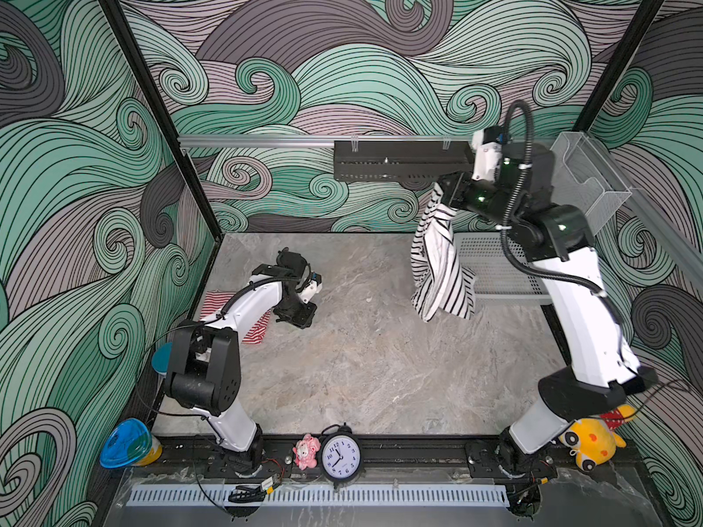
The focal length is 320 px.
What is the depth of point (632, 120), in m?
0.782
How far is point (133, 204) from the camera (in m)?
0.806
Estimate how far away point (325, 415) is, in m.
0.820
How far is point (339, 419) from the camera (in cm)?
81.5
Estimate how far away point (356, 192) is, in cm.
112.7
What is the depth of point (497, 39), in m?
0.783
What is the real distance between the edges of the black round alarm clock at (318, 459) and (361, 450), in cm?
10.1
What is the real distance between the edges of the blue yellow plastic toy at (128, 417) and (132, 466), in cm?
9.8
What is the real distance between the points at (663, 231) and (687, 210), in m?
0.054
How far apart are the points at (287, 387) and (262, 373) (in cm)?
8.3
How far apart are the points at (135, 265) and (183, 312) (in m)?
0.276
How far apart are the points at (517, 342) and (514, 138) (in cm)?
61.3
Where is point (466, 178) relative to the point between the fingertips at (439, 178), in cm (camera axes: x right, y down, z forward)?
2.0, 2.6, -10.1
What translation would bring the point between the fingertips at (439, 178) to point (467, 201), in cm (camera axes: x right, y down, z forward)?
2.4, 6.3, -9.4
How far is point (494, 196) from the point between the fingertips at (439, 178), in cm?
16.0
